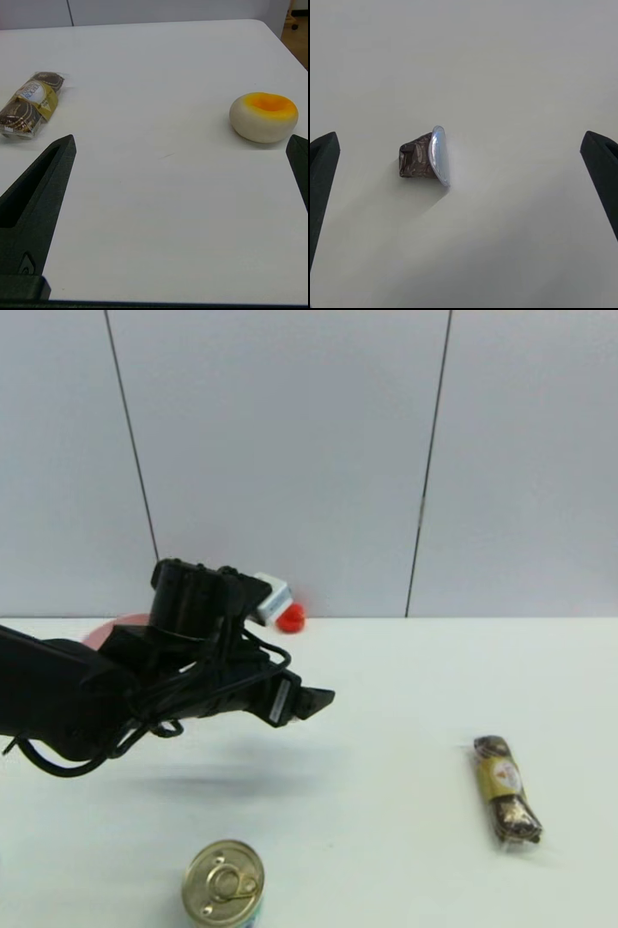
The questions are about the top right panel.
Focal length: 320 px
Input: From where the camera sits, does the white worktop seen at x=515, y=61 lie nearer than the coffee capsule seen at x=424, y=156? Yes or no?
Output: no
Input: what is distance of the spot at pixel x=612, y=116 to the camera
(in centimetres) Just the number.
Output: 22
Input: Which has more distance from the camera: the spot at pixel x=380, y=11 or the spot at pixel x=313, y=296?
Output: spot at pixel x=380, y=11
